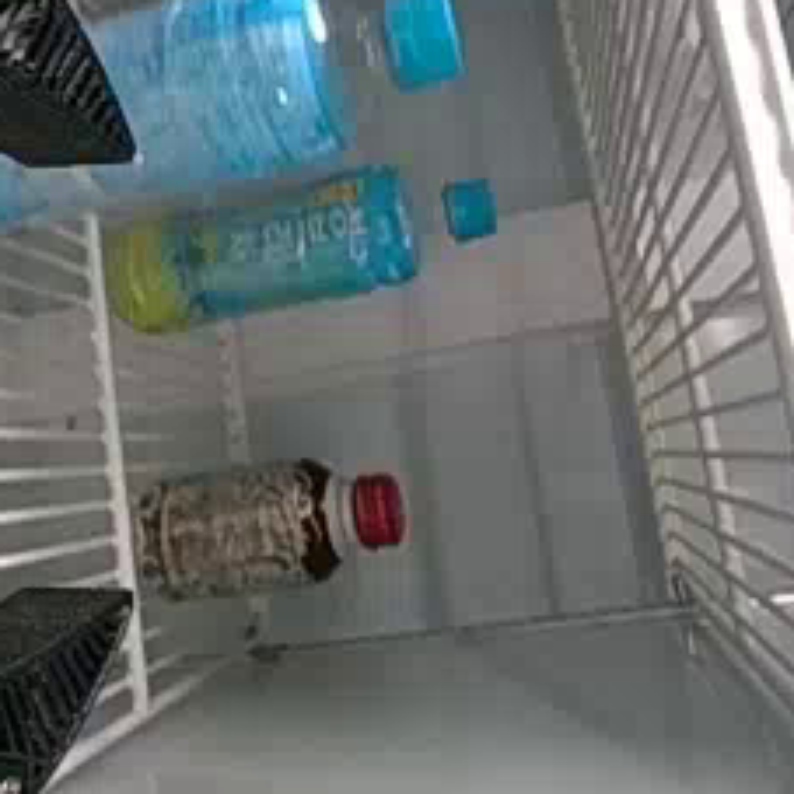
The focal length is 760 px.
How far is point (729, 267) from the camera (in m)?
0.493
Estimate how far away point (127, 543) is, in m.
0.369
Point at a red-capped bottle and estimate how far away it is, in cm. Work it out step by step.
Location: (246, 529)
Endpoints: (138, 548), (401, 507)
Span in pixels = sqrt((401 - 138)^2 + (548 - 507)^2) = 266 px
Actual span ≈ 13.1 cm
Depth = focal length * actual span / span in pixels = 760 * 13.1 / 266 = 37.4 cm
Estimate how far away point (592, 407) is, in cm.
51.6
